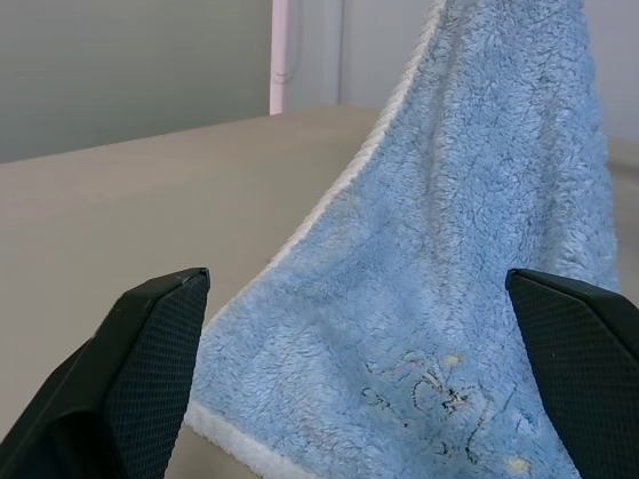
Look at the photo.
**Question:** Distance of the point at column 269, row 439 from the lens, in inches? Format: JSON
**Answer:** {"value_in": 6}

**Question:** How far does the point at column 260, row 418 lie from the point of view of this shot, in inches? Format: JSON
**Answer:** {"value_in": 6}

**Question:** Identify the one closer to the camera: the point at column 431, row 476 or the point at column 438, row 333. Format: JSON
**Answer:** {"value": "point at column 431, row 476"}

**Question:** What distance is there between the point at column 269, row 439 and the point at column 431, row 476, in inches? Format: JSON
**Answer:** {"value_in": 2}

